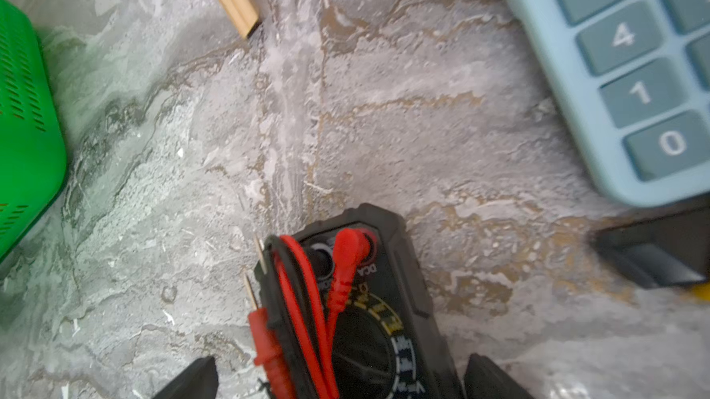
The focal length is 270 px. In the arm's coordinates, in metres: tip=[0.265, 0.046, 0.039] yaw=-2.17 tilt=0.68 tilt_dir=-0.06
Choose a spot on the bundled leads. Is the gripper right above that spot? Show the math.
Bundled leads: pixel (303, 316)
Going straight down, the gripper lands at: (344, 373)
Offset right in the picture ≈ -0.009 m
Offset up in the picture ≈ 0.020 m
Picture right, in the arm's axes = (cos(yaw), sin(yaw)) = (cos(-2.17), sin(-2.17)) = (-0.564, -0.826)
Picture up, in the arm's axes = (-sin(yaw), cos(yaw)) = (0.826, -0.564)
Move = offset right × picture right + offset up × picture up = -0.009 × (-0.564, -0.826) + 0.020 × (0.826, -0.564) = (0.022, -0.004) m
New position = tip + move = (0.265, 0.046) + (0.022, -0.004) = (0.287, 0.042) m
Distance to move = √(0.022² + (-0.004)²) = 0.022 m
Lined up (within 0.02 m)? 0.022 ≥ 0.02, so no
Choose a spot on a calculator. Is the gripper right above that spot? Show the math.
Calculator: pixel (640, 88)
Going straight down, the gripper lands at: (344, 373)
Offset right in the picture ≈ 0.094 m
Offset up in the picture ≈ 0.090 m
Picture right, in the arm's axes = (cos(yaw), sin(yaw)) = (cos(-2.17), sin(-2.17)) = (-0.564, -0.826)
Picture up, in the arm's axes = (-sin(yaw), cos(yaw)) = (0.826, -0.564)
Move = offset right × picture right + offset up × picture up = 0.094 × (-0.564, -0.826) + 0.090 × (0.826, -0.564) = (0.021, -0.128) m
New position = tip + move = (0.265, 0.046) + (0.021, -0.128) = (0.286, -0.082) m
Distance to move = √(0.021² + (-0.128)²) = 0.130 m
Lined up (within 0.02 m)? 0.130 ≥ 0.02, so no
